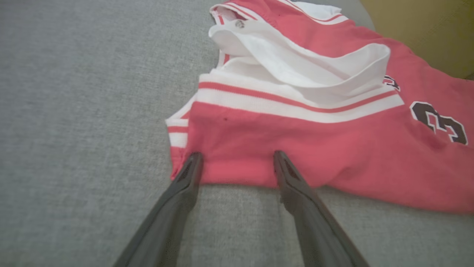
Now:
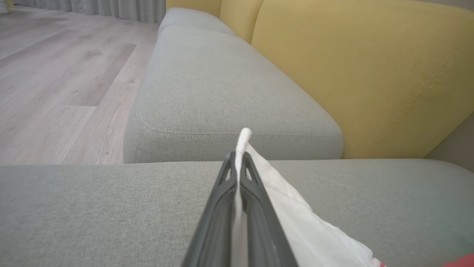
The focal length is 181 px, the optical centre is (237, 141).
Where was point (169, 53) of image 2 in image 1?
out of view
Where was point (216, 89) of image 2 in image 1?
out of view
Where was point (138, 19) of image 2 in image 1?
out of view
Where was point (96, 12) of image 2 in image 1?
out of view
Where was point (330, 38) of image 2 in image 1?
out of view
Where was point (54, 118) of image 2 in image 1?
out of view
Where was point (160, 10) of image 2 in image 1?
out of view
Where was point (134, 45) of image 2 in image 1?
out of view
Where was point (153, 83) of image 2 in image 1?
out of view
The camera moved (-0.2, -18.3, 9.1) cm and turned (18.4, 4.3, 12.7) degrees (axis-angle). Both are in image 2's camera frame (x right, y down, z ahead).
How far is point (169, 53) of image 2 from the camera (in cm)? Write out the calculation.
Match in image 1: out of view, so can't triangulate
Estimated depth ~ 63.9 cm
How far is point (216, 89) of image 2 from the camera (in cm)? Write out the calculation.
Match in image 1: out of view, so can't triangulate
Estimated depth ~ 45.8 cm
